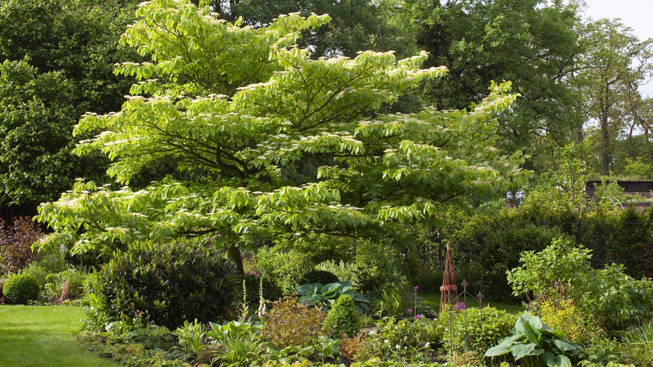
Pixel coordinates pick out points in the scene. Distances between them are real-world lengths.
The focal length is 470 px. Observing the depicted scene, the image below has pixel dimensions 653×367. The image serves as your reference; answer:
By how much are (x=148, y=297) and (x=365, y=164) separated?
4.04 metres

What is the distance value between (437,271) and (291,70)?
6.36 m

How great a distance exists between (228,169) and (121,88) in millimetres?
7821

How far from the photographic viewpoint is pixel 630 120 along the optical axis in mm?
44000

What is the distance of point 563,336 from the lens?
4.95 meters

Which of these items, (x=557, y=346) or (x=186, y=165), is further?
(x=186, y=165)

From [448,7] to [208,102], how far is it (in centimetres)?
1869

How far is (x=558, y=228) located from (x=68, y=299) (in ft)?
31.2

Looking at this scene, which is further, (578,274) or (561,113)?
(561,113)

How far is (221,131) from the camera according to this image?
6445 mm

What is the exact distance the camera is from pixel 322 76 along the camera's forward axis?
670 cm

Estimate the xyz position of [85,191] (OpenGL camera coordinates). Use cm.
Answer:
(-300, -10, -593)

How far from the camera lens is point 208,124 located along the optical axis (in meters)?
6.21

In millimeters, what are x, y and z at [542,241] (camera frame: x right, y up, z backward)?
(4277, -1139, -9383)

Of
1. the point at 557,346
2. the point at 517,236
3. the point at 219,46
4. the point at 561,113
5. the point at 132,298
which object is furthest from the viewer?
the point at 561,113

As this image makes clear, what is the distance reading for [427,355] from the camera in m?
5.40

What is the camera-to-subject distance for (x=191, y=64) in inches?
292

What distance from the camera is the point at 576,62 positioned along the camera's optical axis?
25.0 metres

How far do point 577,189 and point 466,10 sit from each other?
1366 centimetres

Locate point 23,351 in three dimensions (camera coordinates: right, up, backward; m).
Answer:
(-3.20, -1.78, -5.03)

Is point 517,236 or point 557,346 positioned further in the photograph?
point 517,236

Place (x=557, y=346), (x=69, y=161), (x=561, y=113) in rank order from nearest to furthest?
(x=557, y=346), (x=69, y=161), (x=561, y=113)

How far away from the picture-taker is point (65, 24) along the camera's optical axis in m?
14.5
